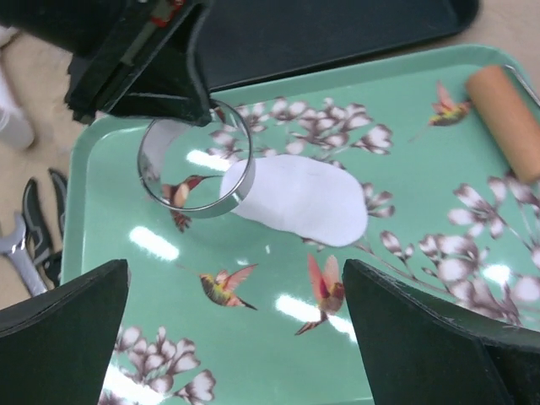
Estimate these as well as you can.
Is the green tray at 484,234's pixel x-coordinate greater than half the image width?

yes

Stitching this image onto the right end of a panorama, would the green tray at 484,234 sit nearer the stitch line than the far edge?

no

